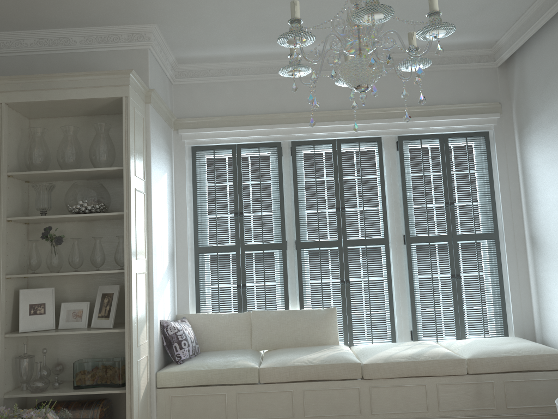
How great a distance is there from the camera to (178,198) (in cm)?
460

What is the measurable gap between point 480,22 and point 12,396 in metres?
4.62

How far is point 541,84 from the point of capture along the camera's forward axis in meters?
4.07

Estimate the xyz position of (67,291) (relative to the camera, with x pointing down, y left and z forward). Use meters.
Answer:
(0.63, 1.62, 3.71)

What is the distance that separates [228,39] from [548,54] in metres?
2.67

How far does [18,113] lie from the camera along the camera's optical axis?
372 centimetres

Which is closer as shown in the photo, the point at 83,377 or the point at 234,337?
the point at 83,377

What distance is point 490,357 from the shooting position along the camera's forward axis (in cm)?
365

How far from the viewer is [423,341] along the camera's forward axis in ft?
14.0

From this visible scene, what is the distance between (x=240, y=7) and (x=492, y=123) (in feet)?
8.60

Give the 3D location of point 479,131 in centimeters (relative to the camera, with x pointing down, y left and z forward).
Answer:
(-75, -193, 465)

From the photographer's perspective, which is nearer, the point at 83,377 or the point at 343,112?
the point at 83,377

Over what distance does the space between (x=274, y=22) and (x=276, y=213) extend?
5.58 feet

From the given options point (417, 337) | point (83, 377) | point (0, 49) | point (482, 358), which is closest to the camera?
point (83, 377)

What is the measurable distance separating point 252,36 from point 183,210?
67.1 inches

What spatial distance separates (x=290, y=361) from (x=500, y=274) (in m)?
2.16

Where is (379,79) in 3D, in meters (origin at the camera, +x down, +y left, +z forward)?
(-1.26, -0.98, 4.69)

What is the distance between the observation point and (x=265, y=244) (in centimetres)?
451

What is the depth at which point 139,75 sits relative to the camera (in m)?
3.91

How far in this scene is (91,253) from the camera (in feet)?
11.7

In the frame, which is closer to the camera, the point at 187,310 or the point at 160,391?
the point at 160,391

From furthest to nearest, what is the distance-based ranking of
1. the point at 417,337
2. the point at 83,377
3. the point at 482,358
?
the point at 417,337
the point at 482,358
the point at 83,377

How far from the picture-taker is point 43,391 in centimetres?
336
